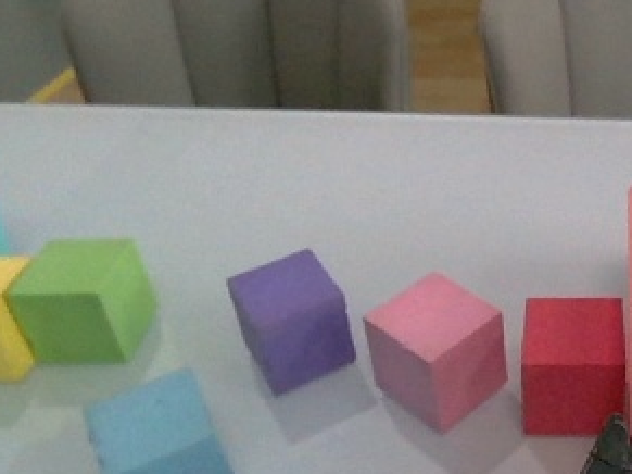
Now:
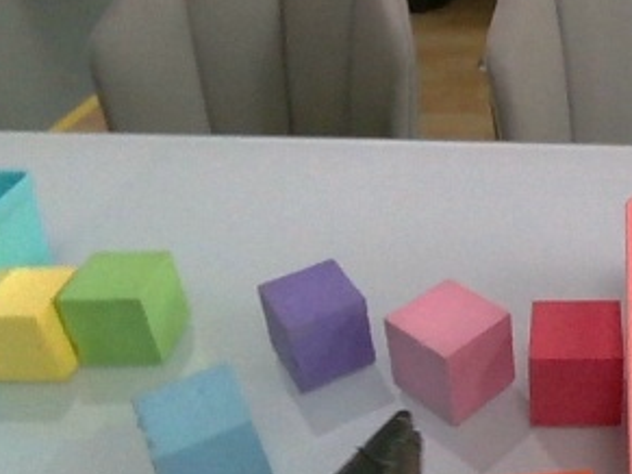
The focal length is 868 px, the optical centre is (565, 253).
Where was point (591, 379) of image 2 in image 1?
[590, 386]
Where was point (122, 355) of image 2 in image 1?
[82, 353]
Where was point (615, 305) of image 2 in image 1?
[617, 303]
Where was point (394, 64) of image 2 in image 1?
[383, 30]
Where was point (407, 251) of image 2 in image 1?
[393, 236]
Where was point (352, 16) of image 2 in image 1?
out of view
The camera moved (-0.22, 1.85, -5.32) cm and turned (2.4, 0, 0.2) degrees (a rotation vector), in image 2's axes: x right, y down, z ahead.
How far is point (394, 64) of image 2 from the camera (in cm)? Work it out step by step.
In image 1: (383, 30)
Lens distortion: small
Without the rotation = (383, 30) rotated by (-2.4, 0, -0.2) degrees = (384, 69)
Shift in x = 384 − 394 = -10 px
Pixels from centre = 384 − 565 = -181 px
Depth = (focal length × move right − pixels from centre × move ahead) ÷ shift = (868 × (-0.22) − (-181) × (-5.32)) ÷ (-10) = (-190.96 − 962.92) ÷ (-10) = -1153.88 ÷ (-10) = 115.4 cm
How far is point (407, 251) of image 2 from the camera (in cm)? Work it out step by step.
In image 1: (393, 236)
Lens distortion: small
Without the rotation = (393, 236) rotated by (-2.4, 0, -0.2) degrees = (393, 273)
Shift in y = 273 − 251 = 22 px
Pixels from centre = 273 − 253 = 20 px
Depth = (focal length × move down − pixels from centre × move ahead) ÷ shift = (868 × 1.85 − 20 × (-5.32)) ÷ 22 = (1605.8 − (-106.4)) ÷ 22 = 1712.2 ÷ 22 = 77.8 cm
